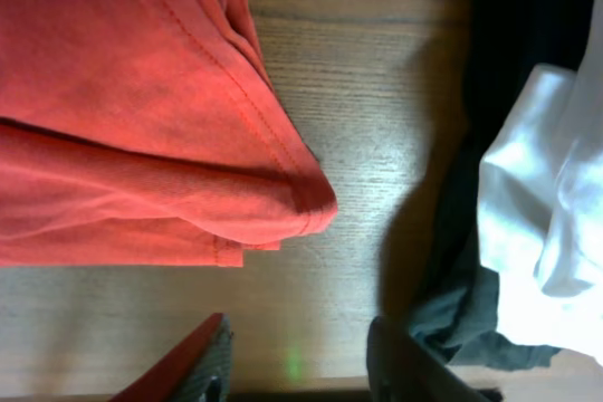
(1) Where do I need to move, side to side and up and down, to be pointing at the fabric at x=128, y=160? Answer in a sentence.
Solution: In the wrist camera view, aligning the jaws with the fabric at x=128, y=160 takes a move of 7.1 centimeters to the left and 2.4 centimeters up.
(2) In the approach direction, what's the distance between the fingertips and the fabric at x=128, y=160? Answer in a sentence.
Solution: The approach-axis offset between the TCP and the fabric at x=128, y=160 is 7.1 centimeters.
